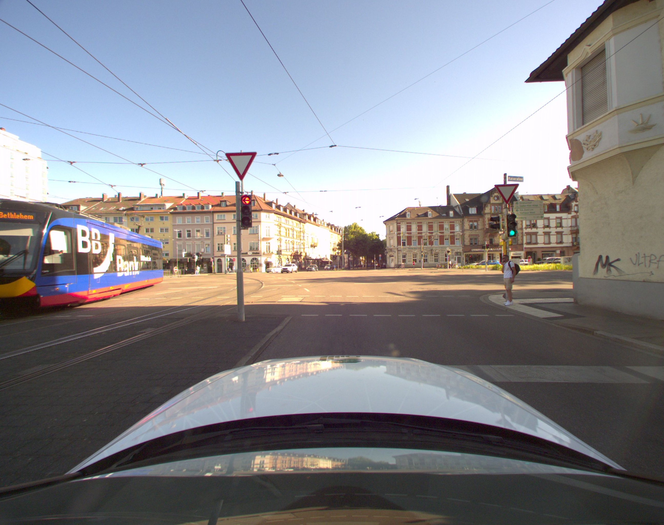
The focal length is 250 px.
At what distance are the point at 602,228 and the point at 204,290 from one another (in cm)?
1680

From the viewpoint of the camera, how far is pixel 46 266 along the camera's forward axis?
7367mm

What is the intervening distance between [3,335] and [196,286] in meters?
11.3

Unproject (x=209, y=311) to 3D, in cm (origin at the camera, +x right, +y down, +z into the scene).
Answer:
(-388, 153, 762)

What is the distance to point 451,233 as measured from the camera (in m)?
57.0

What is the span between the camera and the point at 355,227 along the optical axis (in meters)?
70.3

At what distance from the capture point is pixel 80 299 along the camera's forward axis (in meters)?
8.41

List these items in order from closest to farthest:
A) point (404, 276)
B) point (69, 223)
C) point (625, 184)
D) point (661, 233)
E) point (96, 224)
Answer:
1. point (661, 233)
2. point (625, 184)
3. point (69, 223)
4. point (96, 224)
5. point (404, 276)

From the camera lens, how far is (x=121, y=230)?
11413 mm

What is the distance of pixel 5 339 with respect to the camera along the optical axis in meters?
4.94

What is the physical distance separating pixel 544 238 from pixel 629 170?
213 feet

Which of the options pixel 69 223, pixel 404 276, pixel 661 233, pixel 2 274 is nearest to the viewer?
pixel 661 233

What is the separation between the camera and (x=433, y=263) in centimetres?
5723

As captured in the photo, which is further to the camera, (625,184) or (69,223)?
(69,223)

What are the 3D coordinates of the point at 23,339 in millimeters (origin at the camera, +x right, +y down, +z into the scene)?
(-6182, 1526, 4901)

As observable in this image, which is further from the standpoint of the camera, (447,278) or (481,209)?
(481,209)

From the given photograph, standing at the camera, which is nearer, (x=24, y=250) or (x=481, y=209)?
(x=24, y=250)

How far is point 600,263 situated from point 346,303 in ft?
24.4

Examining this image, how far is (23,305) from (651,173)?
17277 mm

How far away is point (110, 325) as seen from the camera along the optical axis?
19.9 feet

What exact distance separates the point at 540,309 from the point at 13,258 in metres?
15.5

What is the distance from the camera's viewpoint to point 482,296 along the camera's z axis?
10.5m

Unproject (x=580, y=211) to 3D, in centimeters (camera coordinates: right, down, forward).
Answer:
(734, -148, 749)
